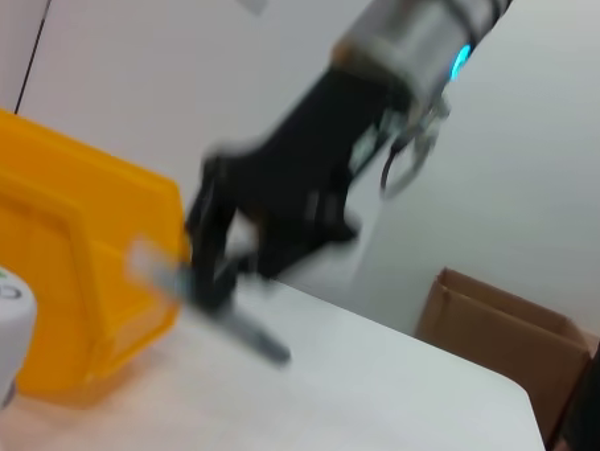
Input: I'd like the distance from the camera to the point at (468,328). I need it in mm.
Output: Around 2785 millimeters.
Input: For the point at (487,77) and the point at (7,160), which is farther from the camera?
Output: The point at (487,77), by depth.
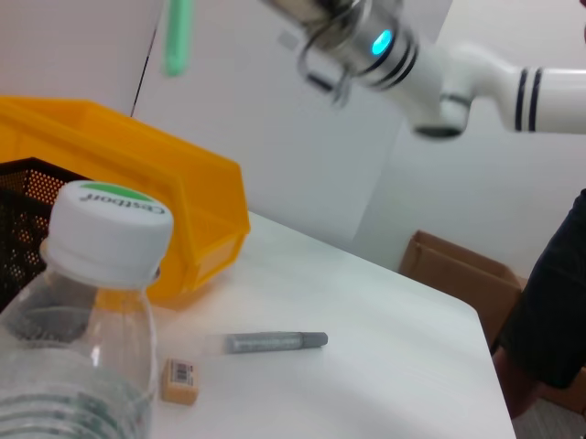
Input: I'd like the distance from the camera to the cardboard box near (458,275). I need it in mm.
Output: Around 2767 millimeters.
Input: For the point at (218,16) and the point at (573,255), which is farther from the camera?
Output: The point at (573,255), by depth.
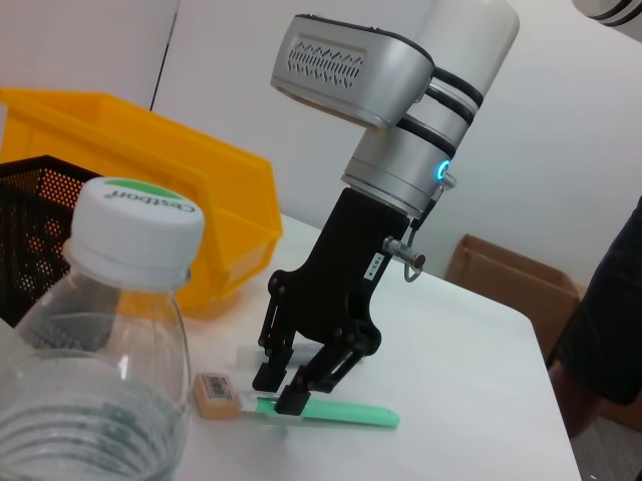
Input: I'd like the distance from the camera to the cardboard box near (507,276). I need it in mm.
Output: Around 2758 millimeters.
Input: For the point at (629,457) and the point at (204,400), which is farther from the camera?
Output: The point at (629,457), by depth.
